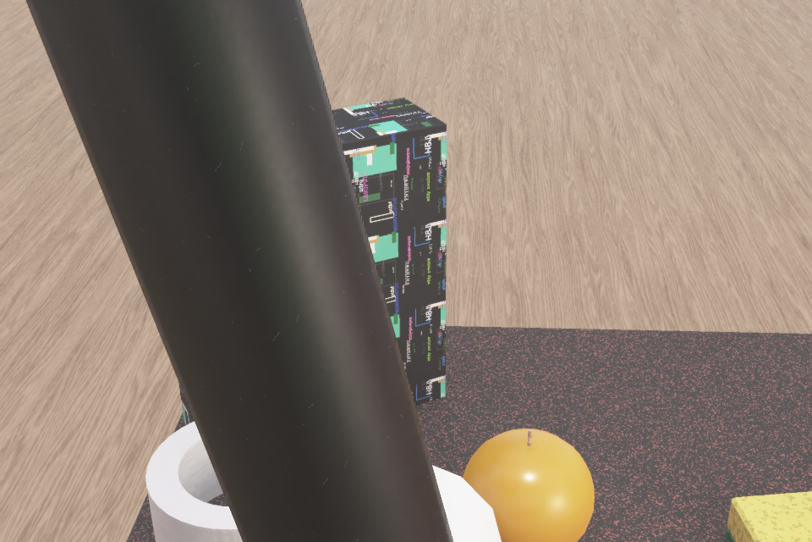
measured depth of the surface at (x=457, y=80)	11.2 ft.
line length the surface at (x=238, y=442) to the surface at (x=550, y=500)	0.9 ft.
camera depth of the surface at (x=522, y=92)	10.8 ft.
